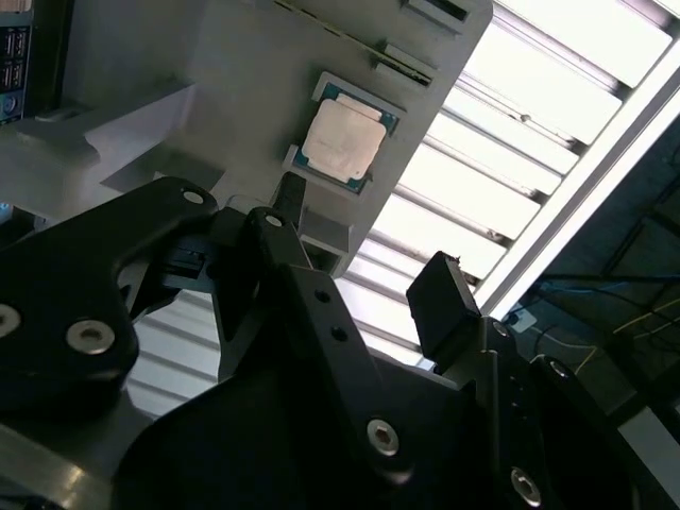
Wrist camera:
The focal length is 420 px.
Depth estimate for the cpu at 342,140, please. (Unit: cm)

25.6 cm

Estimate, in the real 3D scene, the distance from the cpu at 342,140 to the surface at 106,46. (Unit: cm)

15.0 cm

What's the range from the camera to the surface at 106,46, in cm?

24.6 cm

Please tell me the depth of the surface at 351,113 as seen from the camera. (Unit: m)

0.249 m

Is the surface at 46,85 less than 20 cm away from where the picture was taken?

no

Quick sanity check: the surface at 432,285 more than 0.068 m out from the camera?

yes

